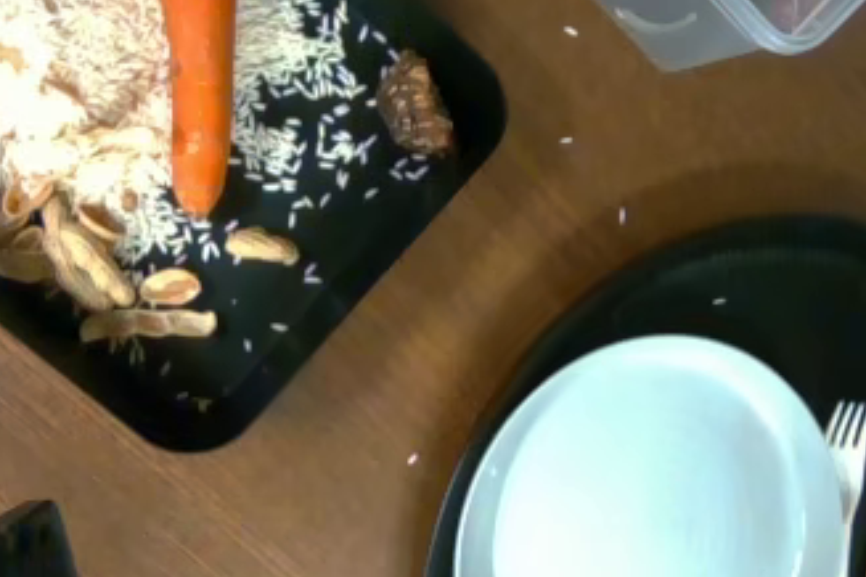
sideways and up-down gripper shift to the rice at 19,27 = 0.17 m to the left, 0.00 m up
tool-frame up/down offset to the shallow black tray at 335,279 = 0.10 m down
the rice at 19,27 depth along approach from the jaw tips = 0.24 m
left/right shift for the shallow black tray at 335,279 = 0.07 m to the left
